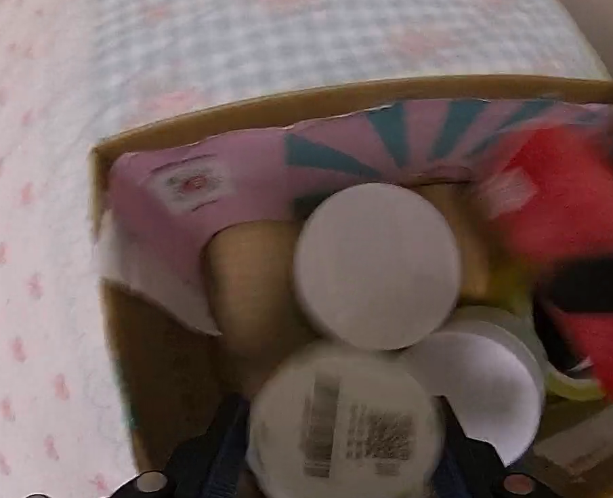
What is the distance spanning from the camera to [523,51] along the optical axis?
265 mm

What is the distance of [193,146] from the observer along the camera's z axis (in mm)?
141

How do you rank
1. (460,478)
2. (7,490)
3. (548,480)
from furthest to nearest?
1. (7,490)
2. (548,480)
3. (460,478)

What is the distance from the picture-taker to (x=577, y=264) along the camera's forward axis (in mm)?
123

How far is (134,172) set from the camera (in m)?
0.138

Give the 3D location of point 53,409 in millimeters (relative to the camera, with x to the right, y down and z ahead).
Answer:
(-153, 89, 203)

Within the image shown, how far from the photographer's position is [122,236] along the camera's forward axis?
13.3 cm

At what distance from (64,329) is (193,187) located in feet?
0.428

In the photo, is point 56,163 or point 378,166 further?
point 56,163

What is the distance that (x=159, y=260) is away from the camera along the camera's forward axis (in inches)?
6.32

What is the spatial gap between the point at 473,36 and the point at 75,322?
0.329m

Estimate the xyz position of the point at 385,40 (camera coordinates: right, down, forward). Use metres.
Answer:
(0.051, -0.147, 0.263)

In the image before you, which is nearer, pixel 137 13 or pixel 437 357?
pixel 437 357

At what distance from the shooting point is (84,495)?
7.55 inches

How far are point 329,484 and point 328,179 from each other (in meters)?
0.133

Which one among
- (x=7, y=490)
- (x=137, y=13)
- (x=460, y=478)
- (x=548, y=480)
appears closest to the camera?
(x=460, y=478)

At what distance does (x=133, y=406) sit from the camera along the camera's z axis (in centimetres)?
11.5

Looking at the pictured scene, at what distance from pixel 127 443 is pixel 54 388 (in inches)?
2.21

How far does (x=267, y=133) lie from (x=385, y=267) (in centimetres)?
7.1

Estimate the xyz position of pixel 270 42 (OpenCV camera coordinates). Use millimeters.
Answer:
(-26, -140, 258)

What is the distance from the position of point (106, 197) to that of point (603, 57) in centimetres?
61.2

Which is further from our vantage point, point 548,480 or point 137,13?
point 137,13

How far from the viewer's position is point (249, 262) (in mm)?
220
